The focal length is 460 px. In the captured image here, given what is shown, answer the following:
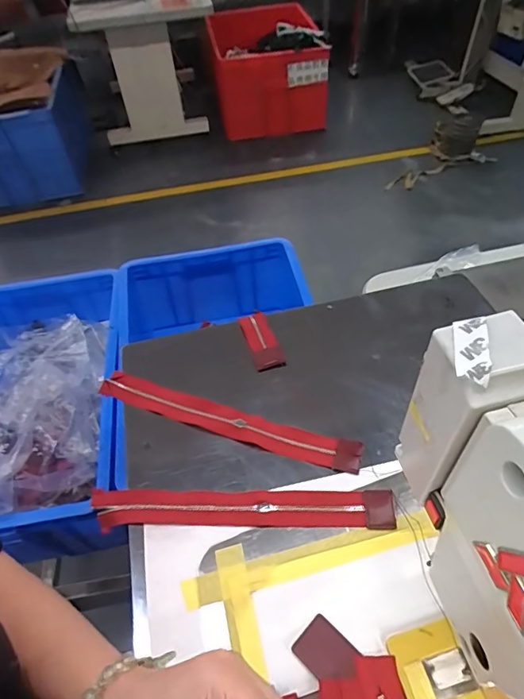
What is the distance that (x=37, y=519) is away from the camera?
63.1 cm

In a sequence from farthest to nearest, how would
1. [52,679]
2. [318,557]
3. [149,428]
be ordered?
[149,428]
[318,557]
[52,679]

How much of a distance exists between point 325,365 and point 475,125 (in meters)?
2.281

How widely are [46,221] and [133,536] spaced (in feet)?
7.660

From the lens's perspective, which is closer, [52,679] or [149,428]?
[52,679]

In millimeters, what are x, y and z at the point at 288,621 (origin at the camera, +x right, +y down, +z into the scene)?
(21, 215, 364)

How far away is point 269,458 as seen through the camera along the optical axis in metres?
0.464

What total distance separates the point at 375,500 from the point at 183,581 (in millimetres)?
184

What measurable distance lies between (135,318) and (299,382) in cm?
64.6

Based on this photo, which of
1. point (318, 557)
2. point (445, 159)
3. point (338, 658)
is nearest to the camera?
point (338, 658)

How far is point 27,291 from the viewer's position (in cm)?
97.3

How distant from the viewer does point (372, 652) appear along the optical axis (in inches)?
13.61

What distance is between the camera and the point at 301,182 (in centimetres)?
235.6

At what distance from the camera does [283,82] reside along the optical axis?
2384 millimetres

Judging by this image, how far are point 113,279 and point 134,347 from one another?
0.445 m

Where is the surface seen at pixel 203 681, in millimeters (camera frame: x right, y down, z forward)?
(-33, 186, 257)

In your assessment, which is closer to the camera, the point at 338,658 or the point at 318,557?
the point at 338,658

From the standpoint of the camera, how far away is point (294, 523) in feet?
1.367

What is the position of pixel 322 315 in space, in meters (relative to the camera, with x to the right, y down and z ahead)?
(0.076, -0.042, 0.576)

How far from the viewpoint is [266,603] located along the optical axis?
0.376 meters

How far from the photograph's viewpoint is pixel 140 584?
0.399 meters

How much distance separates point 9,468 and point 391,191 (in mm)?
2081

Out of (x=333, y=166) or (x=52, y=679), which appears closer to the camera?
(x=52, y=679)
